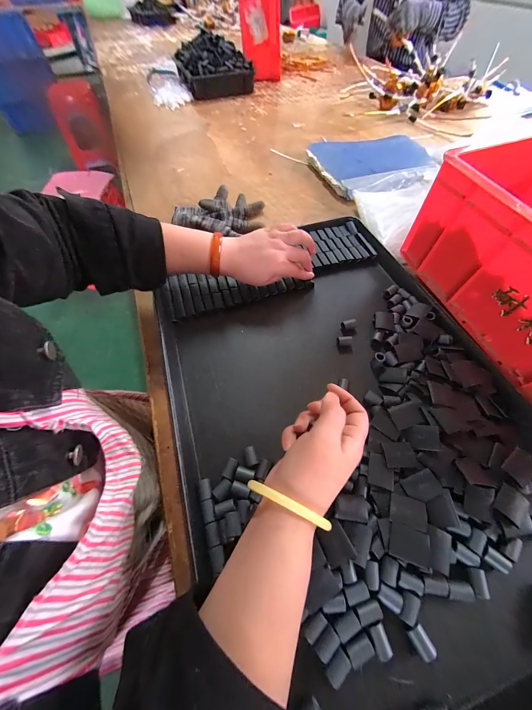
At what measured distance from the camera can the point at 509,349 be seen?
313 mm

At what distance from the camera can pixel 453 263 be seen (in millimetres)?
353

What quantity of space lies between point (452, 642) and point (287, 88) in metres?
1.53

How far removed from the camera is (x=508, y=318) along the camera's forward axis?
11.99 inches

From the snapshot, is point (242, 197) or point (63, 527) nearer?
point (63, 527)

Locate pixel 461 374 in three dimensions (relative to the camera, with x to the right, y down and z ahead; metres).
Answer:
(0.237, 0.024, 0.307)

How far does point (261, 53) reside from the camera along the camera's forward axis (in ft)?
3.25

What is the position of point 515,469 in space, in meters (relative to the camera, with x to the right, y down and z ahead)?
(0.245, 0.113, 0.248)

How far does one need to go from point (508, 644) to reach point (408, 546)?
0.10 m

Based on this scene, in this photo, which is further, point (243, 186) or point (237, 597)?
point (243, 186)

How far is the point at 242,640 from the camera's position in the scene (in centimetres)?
15.0

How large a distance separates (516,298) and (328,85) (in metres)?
1.23

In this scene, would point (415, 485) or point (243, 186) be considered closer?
point (415, 485)

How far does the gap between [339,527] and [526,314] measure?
0.31m

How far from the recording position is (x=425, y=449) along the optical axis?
0.868ft

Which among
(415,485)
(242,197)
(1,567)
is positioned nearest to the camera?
(1,567)

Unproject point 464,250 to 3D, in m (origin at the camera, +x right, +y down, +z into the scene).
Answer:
(0.260, -0.137, 0.332)

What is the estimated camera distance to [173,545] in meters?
0.26

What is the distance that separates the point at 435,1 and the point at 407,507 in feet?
5.82

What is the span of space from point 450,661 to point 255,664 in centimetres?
18.5

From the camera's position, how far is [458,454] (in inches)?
10.36

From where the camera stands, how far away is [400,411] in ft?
0.95

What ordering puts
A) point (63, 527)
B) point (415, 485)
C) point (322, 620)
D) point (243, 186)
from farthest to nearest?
point (243, 186) → point (415, 485) → point (322, 620) → point (63, 527)
